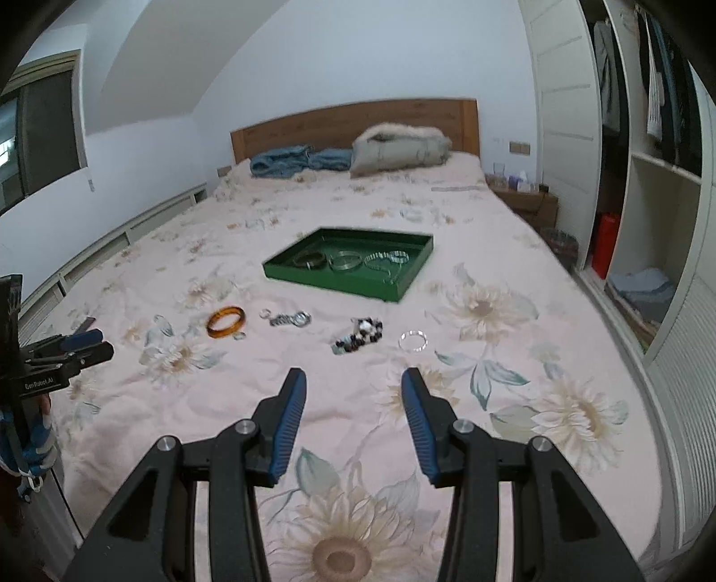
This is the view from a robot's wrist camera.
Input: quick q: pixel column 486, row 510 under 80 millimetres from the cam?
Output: yes
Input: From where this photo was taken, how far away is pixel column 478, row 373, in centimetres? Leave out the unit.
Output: 28.7
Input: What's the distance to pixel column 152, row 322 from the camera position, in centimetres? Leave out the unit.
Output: 46.4
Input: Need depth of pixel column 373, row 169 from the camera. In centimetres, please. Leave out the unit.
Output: 132.1
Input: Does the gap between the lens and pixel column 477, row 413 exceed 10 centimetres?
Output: yes
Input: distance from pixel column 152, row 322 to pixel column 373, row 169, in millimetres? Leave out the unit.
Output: 1244
